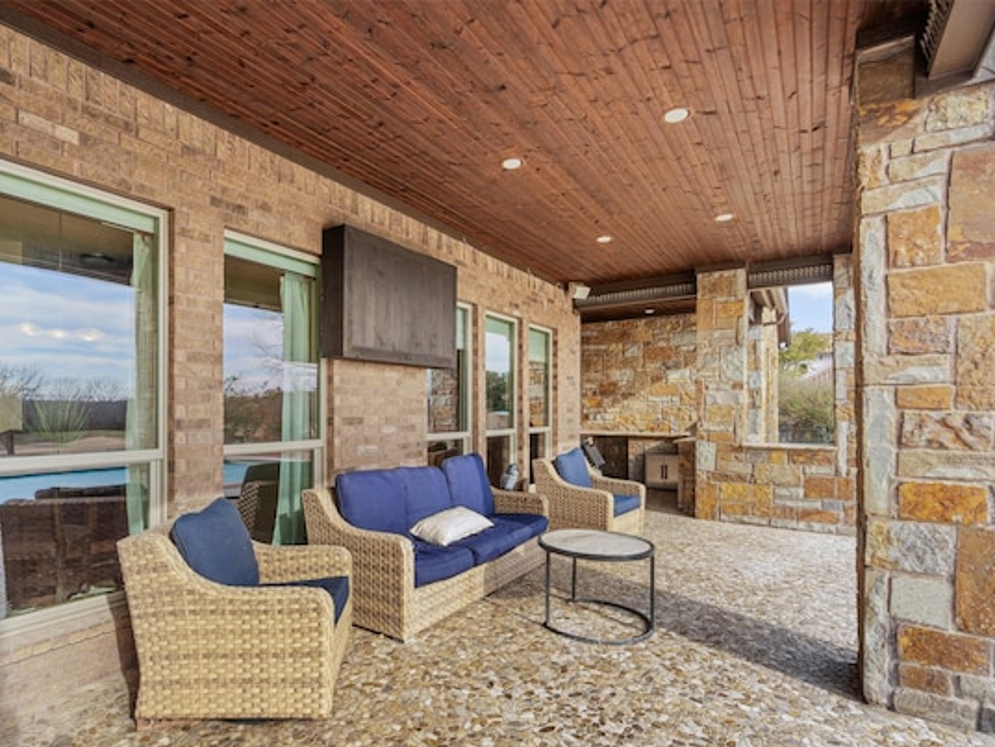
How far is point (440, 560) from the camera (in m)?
3.326
